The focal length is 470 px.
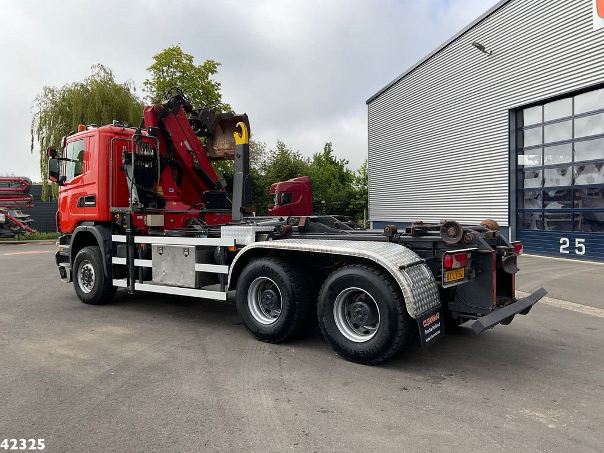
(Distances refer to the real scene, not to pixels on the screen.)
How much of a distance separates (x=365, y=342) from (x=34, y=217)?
121 ft

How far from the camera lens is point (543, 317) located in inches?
282

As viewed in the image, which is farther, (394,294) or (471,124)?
(471,124)

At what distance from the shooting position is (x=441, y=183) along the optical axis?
21.0 m

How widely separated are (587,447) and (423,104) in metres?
20.9

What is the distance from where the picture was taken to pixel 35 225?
3541 centimetres

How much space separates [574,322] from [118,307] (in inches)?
280

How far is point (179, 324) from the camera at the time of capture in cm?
670

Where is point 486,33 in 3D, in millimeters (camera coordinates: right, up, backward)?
(7089, 7405, -18109)

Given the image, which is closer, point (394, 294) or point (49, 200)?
point (394, 294)

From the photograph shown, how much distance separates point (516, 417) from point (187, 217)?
6.19 meters

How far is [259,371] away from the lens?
15.3 feet

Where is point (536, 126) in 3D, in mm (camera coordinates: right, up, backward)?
(8073, 3442, -16266)

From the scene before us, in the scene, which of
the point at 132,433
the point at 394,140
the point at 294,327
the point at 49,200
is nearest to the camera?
the point at 132,433

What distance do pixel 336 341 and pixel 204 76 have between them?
27.5 metres

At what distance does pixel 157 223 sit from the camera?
7660 millimetres

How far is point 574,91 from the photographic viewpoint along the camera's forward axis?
48.0 ft

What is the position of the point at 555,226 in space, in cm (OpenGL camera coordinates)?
(830, -1, -1547)

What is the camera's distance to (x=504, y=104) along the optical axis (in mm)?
17234

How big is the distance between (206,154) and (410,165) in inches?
644

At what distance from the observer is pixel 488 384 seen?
432cm

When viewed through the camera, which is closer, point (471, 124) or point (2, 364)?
point (2, 364)

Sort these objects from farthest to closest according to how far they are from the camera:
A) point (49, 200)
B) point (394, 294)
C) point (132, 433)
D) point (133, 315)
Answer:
point (49, 200) > point (133, 315) > point (394, 294) > point (132, 433)
